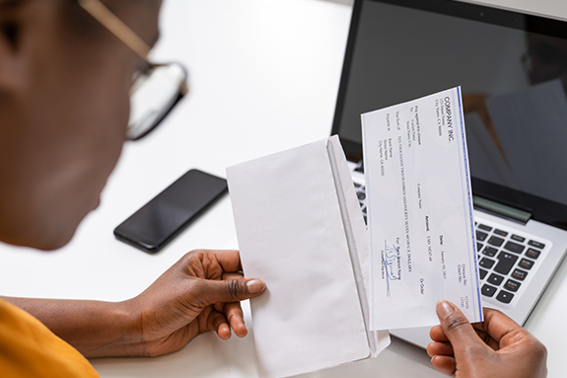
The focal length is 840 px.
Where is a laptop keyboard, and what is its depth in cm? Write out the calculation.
Pixel: (495, 258)
Edges: (355, 189), (529, 273)
Span in pixels = √((529 - 355)² + (273 - 189)²) = 193 px
Physical span ≈ 20.6 cm
Depth = focal length · physical span / span in pixels = 840 · 20.6 / 193 = 89.7 cm
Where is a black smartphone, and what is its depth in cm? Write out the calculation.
Pixel: (172, 210)
Edges: (125, 242), (222, 178)
Span in pixels = √((222 - 125)² + (242 - 178)²) = 116 px
Physical span ≈ 14.4 cm
Depth = focal length · physical span / span in pixels = 840 · 14.4 / 116 = 104.3 cm
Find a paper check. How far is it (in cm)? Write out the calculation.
Pixel: (420, 211)
Edges: (418, 99), (422, 326)
Span in pixels = √((422 - 418)² + (326 - 99)²) = 227 px
Physical span ≈ 20.7 cm
Depth = focal length · physical span / span in pixels = 840 · 20.7 / 227 = 76.6 cm
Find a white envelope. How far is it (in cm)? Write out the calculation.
Pixel: (304, 259)
Edges: (290, 150), (319, 367)
Span in pixels = √((319 - 290)² + (367 - 150)²) = 219 px
Physical span ≈ 21.8 cm
Depth = focal length · physical span / span in pixels = 840 · 21.8 / 219 = 83.6 cm
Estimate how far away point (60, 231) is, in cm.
59.1
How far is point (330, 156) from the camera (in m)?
0.83
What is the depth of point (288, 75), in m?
1.36
